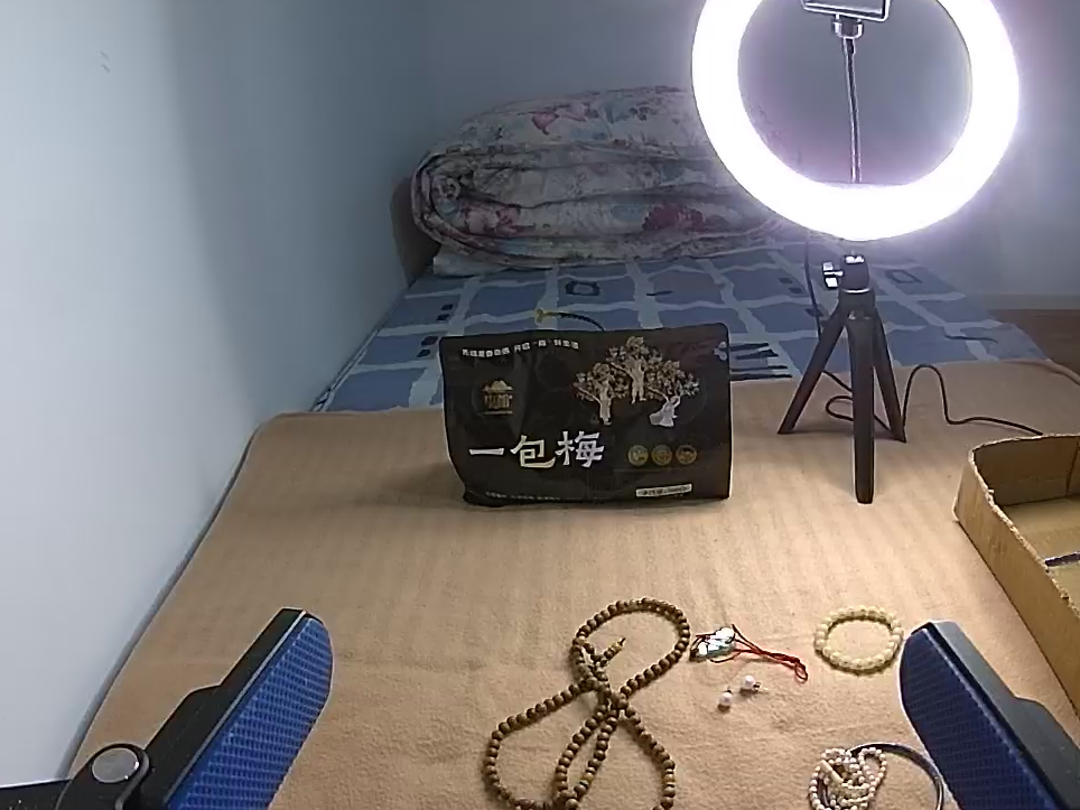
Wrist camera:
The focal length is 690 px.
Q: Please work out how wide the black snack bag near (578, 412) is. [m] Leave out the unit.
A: 0.145
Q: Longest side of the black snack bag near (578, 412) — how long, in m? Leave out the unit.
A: 0.236
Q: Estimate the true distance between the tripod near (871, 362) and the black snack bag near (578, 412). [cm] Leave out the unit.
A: 25.4
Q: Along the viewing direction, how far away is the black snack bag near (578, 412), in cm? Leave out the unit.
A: 56.7
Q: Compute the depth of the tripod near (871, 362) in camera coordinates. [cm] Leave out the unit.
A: 56.4
